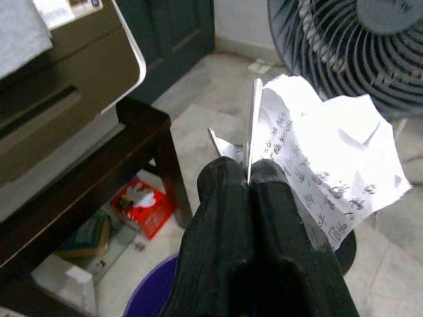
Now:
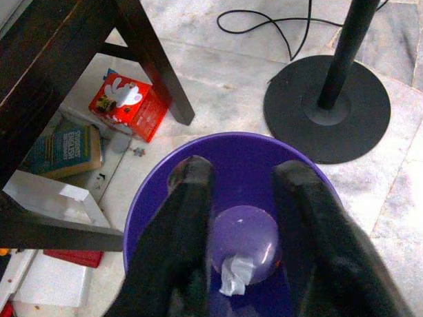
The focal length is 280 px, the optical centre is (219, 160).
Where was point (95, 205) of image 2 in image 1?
[92, 289]
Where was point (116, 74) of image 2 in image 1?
[139, 180]
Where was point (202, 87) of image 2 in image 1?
hidden
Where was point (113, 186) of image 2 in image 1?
[109, 275]
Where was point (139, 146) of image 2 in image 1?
[141, 241]
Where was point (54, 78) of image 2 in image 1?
[106, 188]
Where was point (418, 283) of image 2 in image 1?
out of view
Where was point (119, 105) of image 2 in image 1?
[135, 205]
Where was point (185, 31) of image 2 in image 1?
[198, 153]
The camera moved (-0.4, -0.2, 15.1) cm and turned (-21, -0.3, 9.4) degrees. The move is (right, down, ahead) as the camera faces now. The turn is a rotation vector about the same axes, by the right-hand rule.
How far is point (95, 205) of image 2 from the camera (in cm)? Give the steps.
Same point in image 1: (92, 289)
Lens distortion: small
Without the rotation = (92, 289) rotated by (21, 0.3, -9.4) degrees = (119, 195)
Parallax in x = 119 - 95 = 24 px
Pixels from centre = 119 - 219 = -100 px
Depth = (focal length × move right - pixels from centre × move ahead) / parallax = (280 × (-0.4) - (-100) × 15.1) / 24 = (-112 - (-1510)) / 24 = 1398 / 24 = 58.2 cm
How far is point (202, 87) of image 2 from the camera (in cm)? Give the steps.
Same point in image 1: hidden, so can't triangulate
Estimated depth ≈ 76.9 cm
